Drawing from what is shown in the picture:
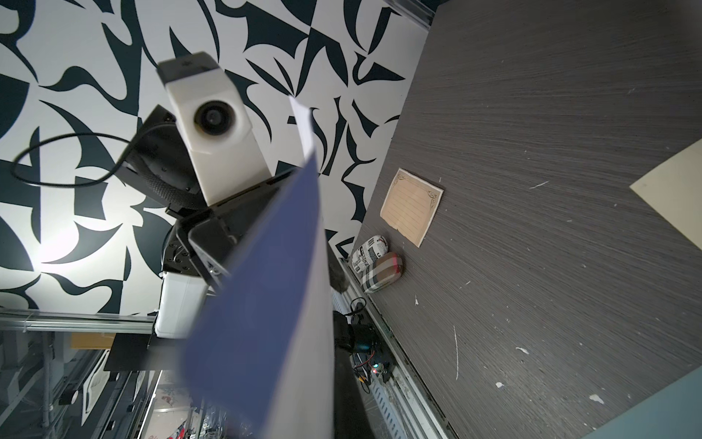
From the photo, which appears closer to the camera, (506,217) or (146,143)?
(146,143)

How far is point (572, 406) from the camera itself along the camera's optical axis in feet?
0.952

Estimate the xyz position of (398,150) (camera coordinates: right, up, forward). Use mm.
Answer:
(127, 176, 689)

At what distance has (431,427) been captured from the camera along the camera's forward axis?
0.436 metres

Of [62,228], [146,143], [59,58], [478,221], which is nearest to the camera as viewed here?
[146,143]

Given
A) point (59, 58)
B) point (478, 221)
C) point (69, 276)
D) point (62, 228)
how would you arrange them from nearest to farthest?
point (478, 221), point (59, 58), point (62, 228), point (69, 276)

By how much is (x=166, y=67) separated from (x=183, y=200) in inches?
4.95

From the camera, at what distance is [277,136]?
68.0 centimetres

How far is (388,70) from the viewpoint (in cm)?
72.7

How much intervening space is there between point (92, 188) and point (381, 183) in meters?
0.729

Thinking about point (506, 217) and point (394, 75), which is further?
point (394, 75)

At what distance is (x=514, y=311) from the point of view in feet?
1.191

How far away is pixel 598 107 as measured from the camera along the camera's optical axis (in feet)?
1.065

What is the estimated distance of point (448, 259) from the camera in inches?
18.91

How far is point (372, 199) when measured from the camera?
2.520ft

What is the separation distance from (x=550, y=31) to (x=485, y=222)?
0.282 metres

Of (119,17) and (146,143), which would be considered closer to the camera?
(146,143)

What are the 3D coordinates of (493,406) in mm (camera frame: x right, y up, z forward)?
(204, -249, 362)

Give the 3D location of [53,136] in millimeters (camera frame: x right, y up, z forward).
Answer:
(-651, 170, 507)

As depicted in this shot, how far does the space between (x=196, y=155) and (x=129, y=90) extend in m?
0.618

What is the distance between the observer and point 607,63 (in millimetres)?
325

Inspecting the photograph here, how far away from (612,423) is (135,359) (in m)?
1.034

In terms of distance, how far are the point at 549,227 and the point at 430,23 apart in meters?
0.624
